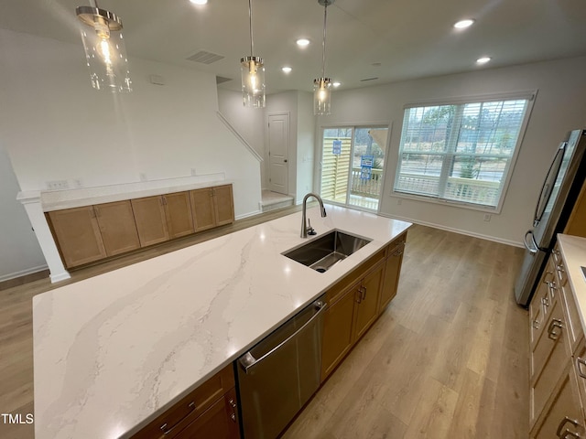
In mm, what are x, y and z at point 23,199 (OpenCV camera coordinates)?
(-2791, -204, 2449)

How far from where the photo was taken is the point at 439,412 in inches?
59.2

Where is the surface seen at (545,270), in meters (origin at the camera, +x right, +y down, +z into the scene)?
(2.23, 0.45, 2.10)

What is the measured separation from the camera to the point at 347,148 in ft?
18.0

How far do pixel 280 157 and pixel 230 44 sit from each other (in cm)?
329

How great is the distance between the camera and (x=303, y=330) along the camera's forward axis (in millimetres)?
1170

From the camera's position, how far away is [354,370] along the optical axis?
1.78 m

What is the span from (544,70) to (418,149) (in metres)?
1.74

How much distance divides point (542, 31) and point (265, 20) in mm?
2609

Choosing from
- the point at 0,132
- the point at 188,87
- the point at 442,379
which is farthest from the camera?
the point at 188,87

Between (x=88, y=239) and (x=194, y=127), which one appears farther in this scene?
(x=194, y=127)

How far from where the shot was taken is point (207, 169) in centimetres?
424

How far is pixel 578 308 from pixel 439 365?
101 cm

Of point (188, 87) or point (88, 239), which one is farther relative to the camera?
point (188, 87)

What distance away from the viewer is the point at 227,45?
271 cm

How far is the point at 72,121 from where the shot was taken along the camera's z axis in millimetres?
2906

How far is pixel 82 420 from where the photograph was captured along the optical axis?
0.64m

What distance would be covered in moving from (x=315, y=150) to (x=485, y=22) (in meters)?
3.98

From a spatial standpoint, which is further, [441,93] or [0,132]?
[441,93]

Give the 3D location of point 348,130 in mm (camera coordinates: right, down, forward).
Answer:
(1248, -2012, 5332)

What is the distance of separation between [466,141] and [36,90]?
5.86 meters

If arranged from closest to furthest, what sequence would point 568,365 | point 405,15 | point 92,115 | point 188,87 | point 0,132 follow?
1. point 568,365
2. point 405,15
3. point 0,132
4. point 92,115
5. point 188,87

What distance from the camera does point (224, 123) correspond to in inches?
167
